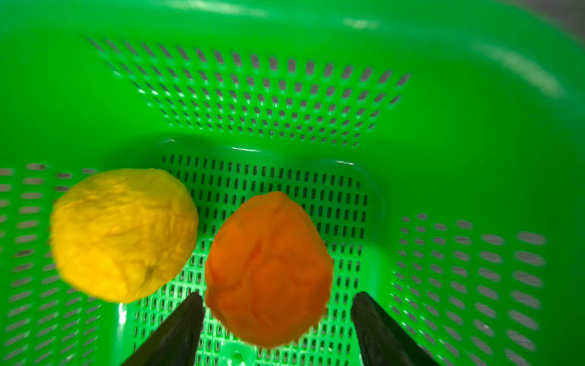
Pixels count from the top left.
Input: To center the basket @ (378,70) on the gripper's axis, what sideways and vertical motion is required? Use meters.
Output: right 0.036 m / up 0.089 m
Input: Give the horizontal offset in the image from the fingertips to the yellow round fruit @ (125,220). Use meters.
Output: left 0.082 m
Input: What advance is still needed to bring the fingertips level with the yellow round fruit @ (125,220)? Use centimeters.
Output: 2.3 cm
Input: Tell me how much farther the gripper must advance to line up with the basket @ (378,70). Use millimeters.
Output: 27 mm
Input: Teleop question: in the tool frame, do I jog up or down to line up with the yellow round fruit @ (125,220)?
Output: up
